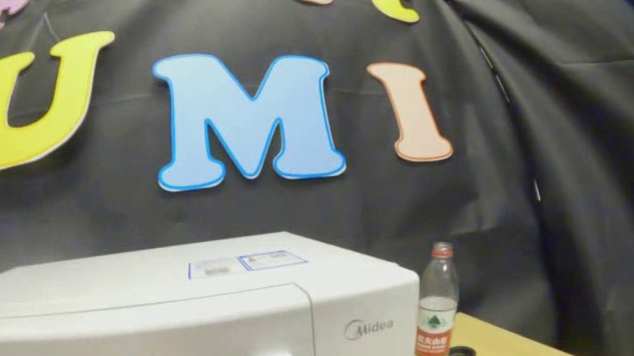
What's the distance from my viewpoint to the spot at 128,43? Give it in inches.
21.4 inches.

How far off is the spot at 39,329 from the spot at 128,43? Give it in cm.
65.7 centimetres.

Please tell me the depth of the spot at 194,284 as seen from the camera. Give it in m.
0.184 metres.

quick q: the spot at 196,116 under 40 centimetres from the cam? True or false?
False.

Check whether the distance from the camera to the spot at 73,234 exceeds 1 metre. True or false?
False.

